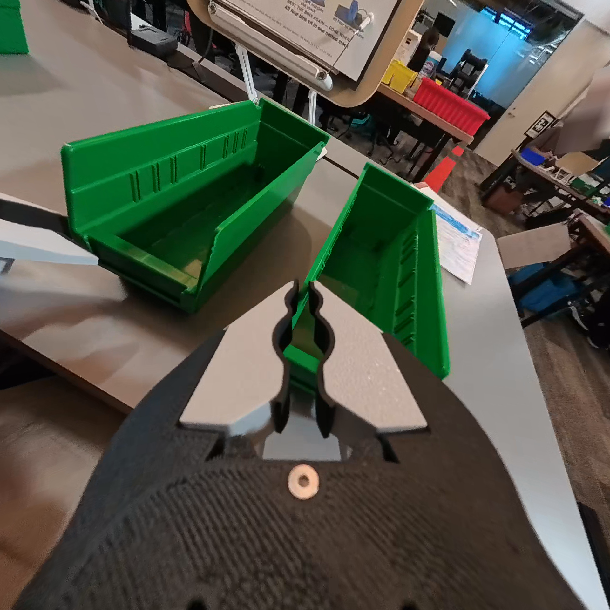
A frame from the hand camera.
The depth of the white stand at pixel (247, 71) is 48.3 centimeters.
The depth of the printed sheet at pixel (458, 244) is 55.4 centimeters.
The distance from the camera to the surface at (420, 18) is 353.1 centimeters.
Measured from the camera, the surface at (80, 297) is 20.3 centimeters away.
The camera is separated from the surface at (68, 466) by 20.3 centimeters.
Seen from the camera, the surface at (468, 351) lies at a depth of 34.4 centimeters.
The picture puts the surface at (29, 543) at a depth of 17.4 centimeters.
In camera coordinates, the surface at (278, 238) has a depth of 34.0 centimeters.
